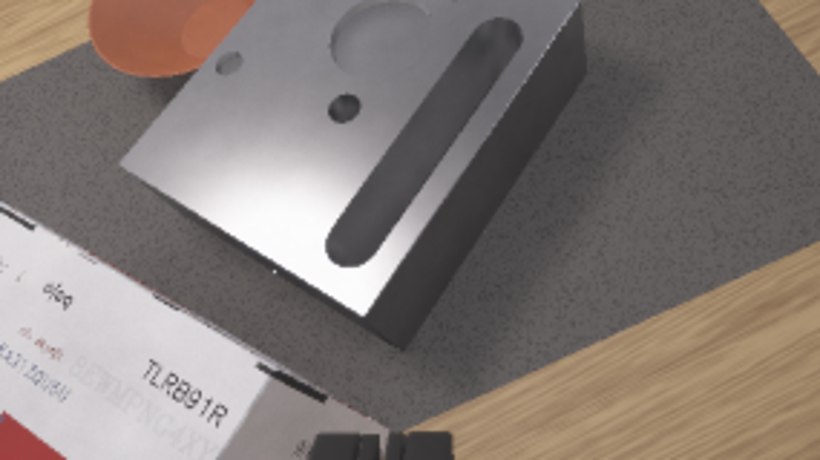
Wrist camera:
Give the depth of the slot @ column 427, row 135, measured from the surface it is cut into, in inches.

Roughly 1.9 inches.

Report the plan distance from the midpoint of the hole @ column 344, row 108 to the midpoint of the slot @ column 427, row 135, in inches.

Roughly 1.9 inches.

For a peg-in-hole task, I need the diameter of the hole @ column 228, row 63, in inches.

Roughly 0.6 inches.

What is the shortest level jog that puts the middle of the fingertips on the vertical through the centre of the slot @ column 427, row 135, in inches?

Roughly 7.0 inches.

